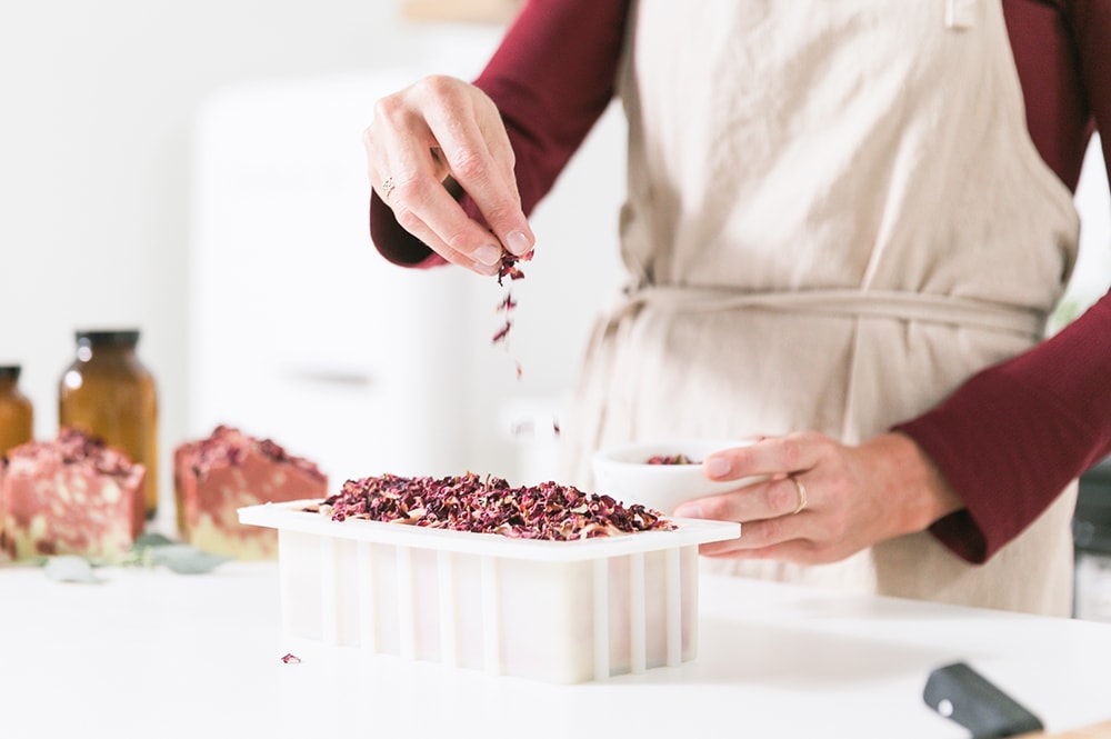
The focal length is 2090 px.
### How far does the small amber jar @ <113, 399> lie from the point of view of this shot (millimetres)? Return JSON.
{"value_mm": 1534}

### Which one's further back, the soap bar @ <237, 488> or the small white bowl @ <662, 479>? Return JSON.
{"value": "soap bar"}

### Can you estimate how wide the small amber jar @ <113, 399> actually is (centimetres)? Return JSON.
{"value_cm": 8}

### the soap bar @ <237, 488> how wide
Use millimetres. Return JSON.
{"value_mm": 94}

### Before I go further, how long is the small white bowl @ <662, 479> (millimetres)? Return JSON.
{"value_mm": 98}

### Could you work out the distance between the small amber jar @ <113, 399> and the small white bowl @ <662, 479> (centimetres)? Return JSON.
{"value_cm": 51}

